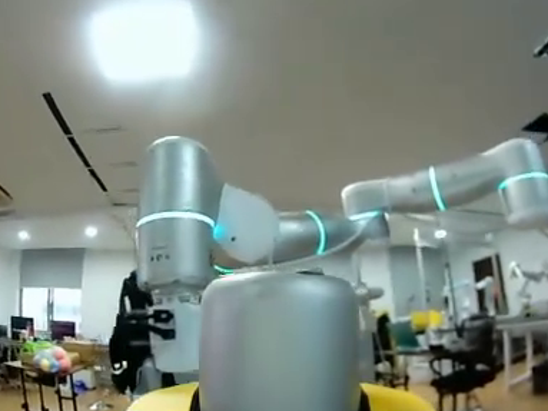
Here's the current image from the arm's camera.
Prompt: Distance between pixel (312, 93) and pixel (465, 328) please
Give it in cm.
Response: 244.4 cm

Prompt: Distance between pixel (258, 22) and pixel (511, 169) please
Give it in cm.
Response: 164.8 cm

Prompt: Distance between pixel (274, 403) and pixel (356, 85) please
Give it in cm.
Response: 239.6 cm

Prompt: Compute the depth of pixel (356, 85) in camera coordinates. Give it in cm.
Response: 215.5 cm

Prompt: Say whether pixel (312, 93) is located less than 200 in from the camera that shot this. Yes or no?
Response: yes

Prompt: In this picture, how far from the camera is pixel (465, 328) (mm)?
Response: 2210 mm

